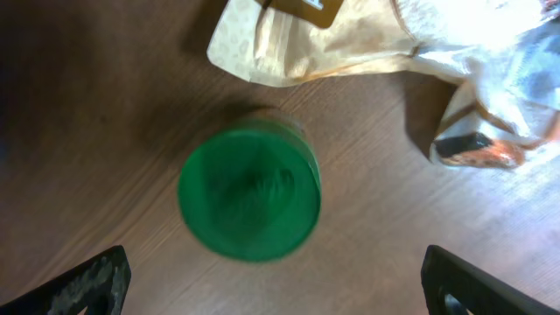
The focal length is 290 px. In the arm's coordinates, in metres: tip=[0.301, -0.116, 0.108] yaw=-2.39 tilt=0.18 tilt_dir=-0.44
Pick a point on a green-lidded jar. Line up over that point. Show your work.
Green-lidded jar: pixel (249, 180)
Where the gripper would land: (282, 214)
Offset right in the image: about -0.014 m
Offset up in the image: about 0.016 m
Image right, in the arm's axes = (cos(yaw), sin(yaw)) = (cos(-2.39), sin(-2.39)) = (-0.731, -0.683)
Image up, in the arm's axes = (-sin(yaw), cos(yaw)) = (0.683, -0.731)
Move = offset right * image right + offset up * image up = -0.014 * (-0.731, -0.683) + 0.016 * (0.683, -0.731) = (0.021, -0.002) m
Goal = tip + move = (0.301, -0.116) + (0.021, -0.002) = (0.322, -0.118) m
Distance to move = sqrt(0.021^2 + (-0.002)^2) = 0.021 m
Lined up already (within 0.02 m)? 0.021 >= 0.02, so no
